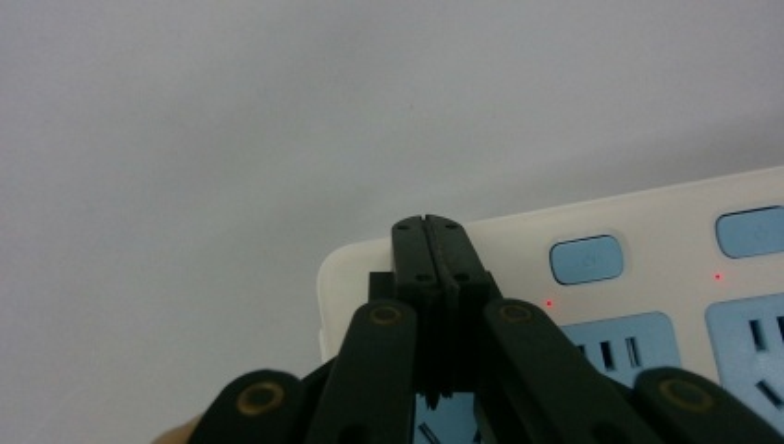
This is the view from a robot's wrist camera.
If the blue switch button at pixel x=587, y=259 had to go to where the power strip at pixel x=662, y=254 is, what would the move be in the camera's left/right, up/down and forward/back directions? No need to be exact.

2 cm to the right, 0 cm up and 0 cm back

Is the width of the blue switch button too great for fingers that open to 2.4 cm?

no

